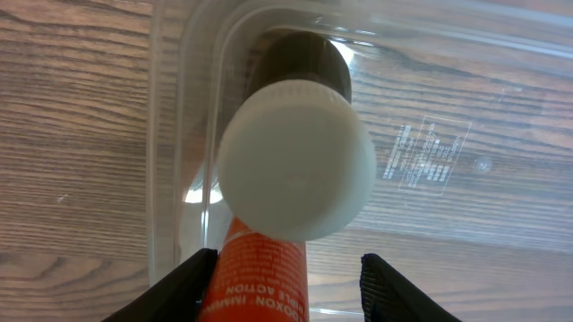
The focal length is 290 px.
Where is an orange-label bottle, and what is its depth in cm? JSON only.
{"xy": [257, 292], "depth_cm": 6.9}
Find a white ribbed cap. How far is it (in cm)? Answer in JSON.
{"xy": [297, 160], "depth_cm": 5.2}
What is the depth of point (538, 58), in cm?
15.5
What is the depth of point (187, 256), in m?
0.200
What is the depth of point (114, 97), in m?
0.158
